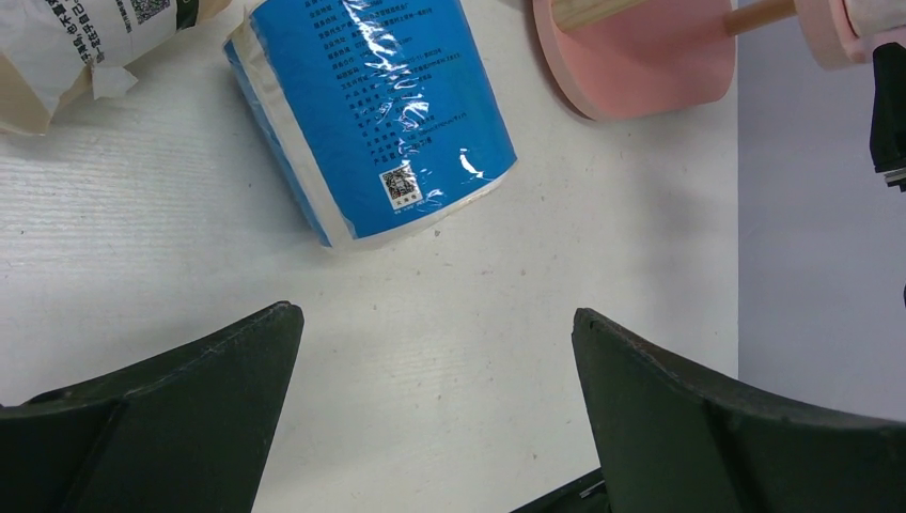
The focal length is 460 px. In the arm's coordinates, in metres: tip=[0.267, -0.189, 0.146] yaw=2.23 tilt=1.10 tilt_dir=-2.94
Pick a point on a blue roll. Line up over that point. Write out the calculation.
Blue roll: pixel (374, 107)
Going straight down, the gripper lands at: (279, 300)
Gap right in the picture ≈ -0.003 m
Gap up in the picture ≈ 0.077 m
Picture right, in the arm's axes = (cos(yaw), sin(yaw)) = (cos(2.23), sin(2.23)) = (-0.612, 0.790)
Picture up, in the arm's axes = (-sin(yaw), cos(yaw)) = (-0.790, -0.612)
Move = gap right × picture right + gap up × picture up = -0.003 × (-0.612, 0.790) + 0.077 × (-0.790, -0.612) = (-0.059, -0.049) m
Goal = tip + move = (0.267, -0.189) + (-0.059, -0.049) = (0.208, -0.238) m
Distance to move = √((-0.059)² + (-0.049)²) = 0.077 m
Lined up to begin with (within 0.02 m)? 0.077 ≥ 0.02, so no
